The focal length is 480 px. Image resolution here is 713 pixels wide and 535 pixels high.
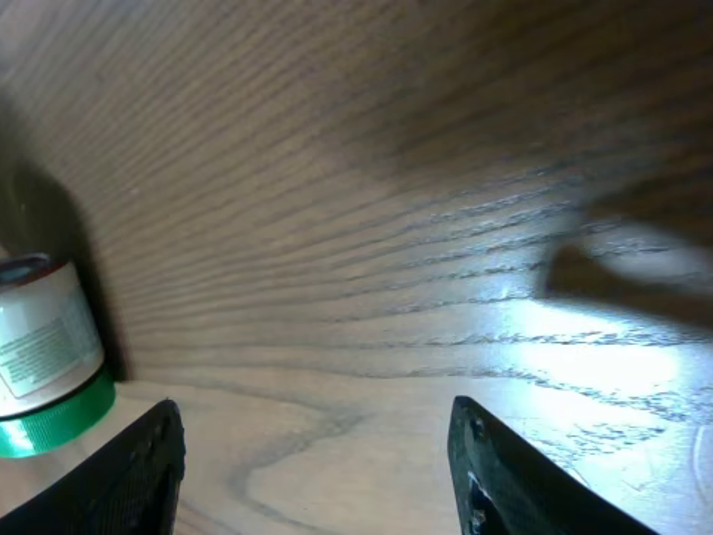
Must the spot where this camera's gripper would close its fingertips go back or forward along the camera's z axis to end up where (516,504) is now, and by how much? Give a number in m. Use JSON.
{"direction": "back", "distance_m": 0.026}

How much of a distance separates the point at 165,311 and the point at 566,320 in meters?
0.162

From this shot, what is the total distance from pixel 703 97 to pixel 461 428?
0.072 meters

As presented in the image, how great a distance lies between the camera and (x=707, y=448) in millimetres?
109

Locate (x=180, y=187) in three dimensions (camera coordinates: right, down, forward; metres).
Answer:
(-0.065, -0.030, 0.173)

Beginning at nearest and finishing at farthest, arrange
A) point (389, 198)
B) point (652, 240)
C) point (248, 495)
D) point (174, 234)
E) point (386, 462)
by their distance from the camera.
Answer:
point (652, 240) < point (389, 198) < point (386, 462) < point (174, 234) < point (248, 495)

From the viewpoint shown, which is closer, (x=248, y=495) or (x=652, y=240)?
(x=652, y=240)

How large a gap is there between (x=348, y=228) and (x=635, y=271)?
0.229ft

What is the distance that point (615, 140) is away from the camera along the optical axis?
98mm

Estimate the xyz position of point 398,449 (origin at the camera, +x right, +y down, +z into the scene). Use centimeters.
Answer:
(1.3, 5.9, 15.9)

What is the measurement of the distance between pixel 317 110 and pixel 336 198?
0.081ft

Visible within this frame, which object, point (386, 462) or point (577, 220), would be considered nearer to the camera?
point (577, 220)

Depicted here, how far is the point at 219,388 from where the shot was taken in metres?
0.206

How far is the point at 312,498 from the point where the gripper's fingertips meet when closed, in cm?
11.8

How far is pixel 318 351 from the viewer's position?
6.44 inches

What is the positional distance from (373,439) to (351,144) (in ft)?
0.319

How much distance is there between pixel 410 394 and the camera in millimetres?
148

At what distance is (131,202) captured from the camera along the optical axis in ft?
0.635

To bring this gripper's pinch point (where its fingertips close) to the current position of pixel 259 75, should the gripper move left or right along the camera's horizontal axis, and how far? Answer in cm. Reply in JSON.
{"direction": "left", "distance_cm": 1.8}

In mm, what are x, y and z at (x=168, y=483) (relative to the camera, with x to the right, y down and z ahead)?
(-34, 39, 84)

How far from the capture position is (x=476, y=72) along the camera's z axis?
106 mm

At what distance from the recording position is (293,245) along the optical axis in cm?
15.3

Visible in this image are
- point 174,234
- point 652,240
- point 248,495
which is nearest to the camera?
point 652,240

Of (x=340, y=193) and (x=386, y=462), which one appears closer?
(x=340, y=193)

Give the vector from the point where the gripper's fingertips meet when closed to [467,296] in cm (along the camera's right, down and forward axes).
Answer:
(3.8, -2.7, 3.2)

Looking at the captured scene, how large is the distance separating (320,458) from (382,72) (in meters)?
0.139

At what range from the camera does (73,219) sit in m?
0.226
